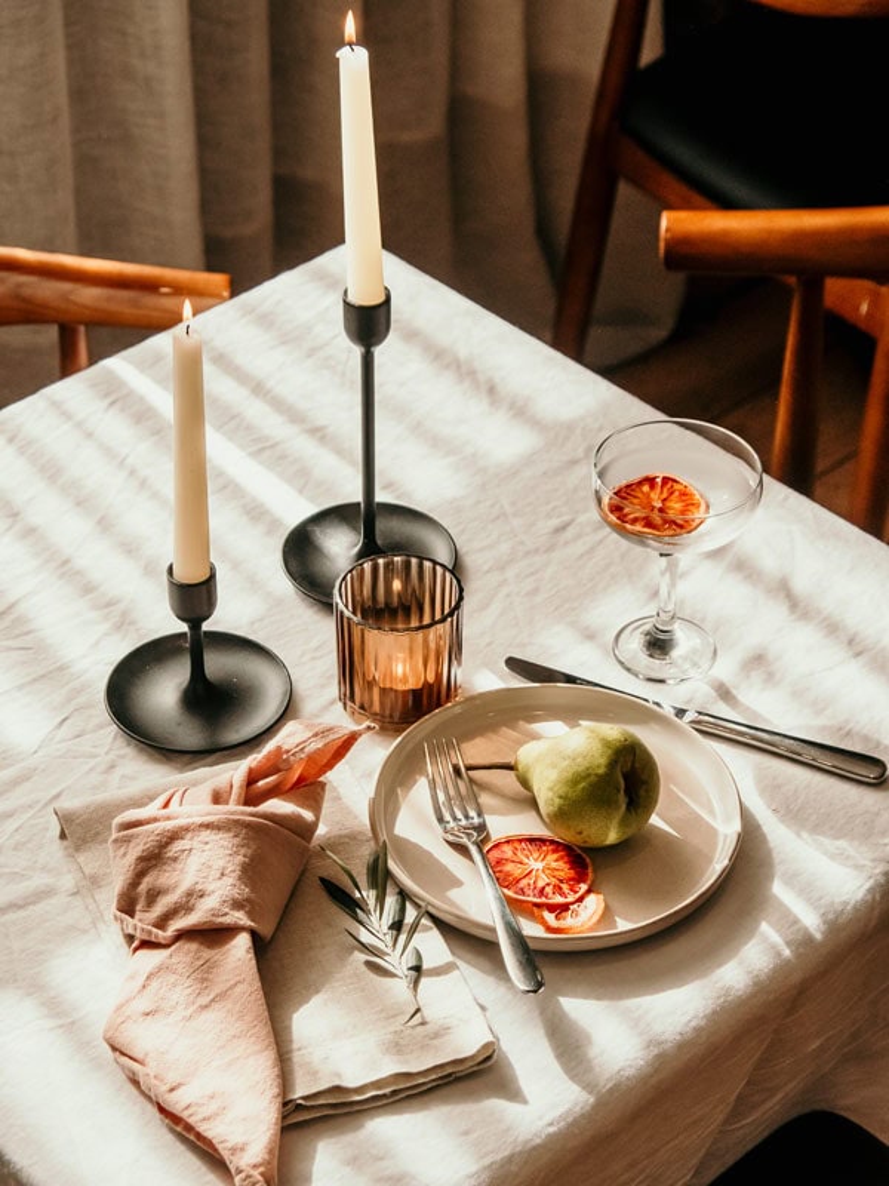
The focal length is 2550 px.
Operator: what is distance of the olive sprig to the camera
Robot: The distance from the camera to the olive sprig is 1.40 meters.
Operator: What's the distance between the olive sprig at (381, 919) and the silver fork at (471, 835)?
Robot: A straight line from the olive sprig at (381, 919) to the silver fork at (471, 835) would be 0.08 meters long.
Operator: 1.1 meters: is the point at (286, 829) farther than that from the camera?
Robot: yes
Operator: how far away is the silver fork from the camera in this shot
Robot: The picture puts the silver fork at a depth of 1.44 meters.
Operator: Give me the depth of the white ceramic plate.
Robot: The distance from the camera to the white ceramic plate is 1.44 meters.
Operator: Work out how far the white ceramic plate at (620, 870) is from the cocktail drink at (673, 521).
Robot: In the real scene, the white ceramic plate at (620, 870) and the cocktail drink at (673, 521) are separated by 0.23 meters, point to point.
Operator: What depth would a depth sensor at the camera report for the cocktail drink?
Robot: From where the picture was taken, the cocktail drink is about 1.55 meters away.
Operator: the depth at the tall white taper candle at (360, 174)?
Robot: The tall white taper candle at (360, 174) appears at a camera distance of 1.52 meters.
